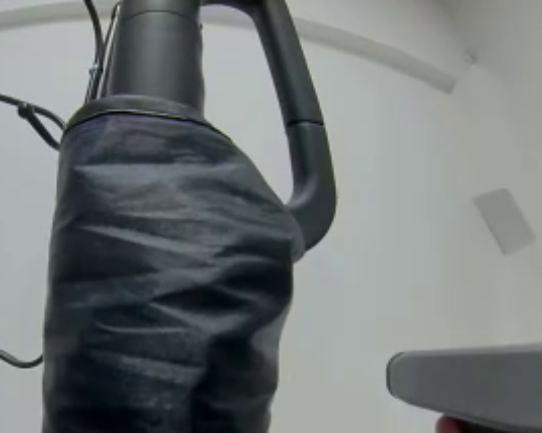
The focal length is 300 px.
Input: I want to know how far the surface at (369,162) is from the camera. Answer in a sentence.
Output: The range from the camera to the surface at (369,162) is 105.6 cm.
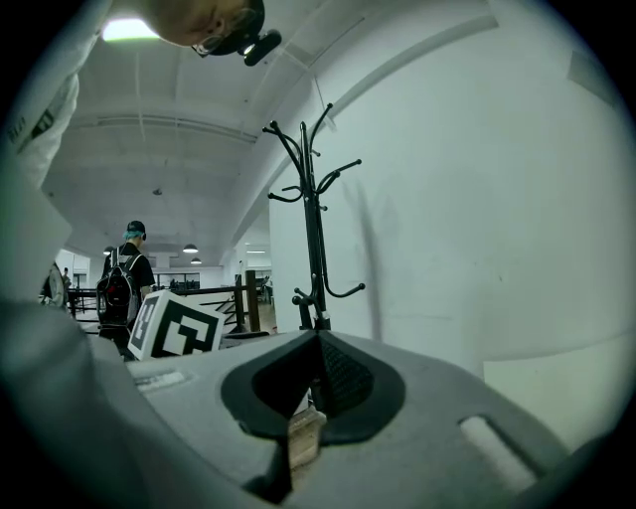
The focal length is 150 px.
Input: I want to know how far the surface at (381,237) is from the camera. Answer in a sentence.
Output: The range from the camera to the surface at (381,237) is 62.5 cm.
